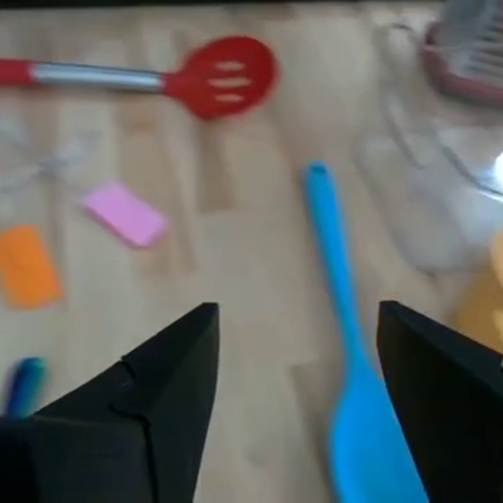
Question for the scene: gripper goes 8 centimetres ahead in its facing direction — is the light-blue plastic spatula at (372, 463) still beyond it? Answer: yes
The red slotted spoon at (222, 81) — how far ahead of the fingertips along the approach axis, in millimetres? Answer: 334 millimetres
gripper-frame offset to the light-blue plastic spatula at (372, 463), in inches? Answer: right: 2.0 inches, then down: 5.9 inches, then forward: 4.1 inches
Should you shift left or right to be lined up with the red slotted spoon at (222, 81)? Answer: left
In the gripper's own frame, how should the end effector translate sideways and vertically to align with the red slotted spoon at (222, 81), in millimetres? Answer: left: 48 millimetres, then up: 54 millimetres
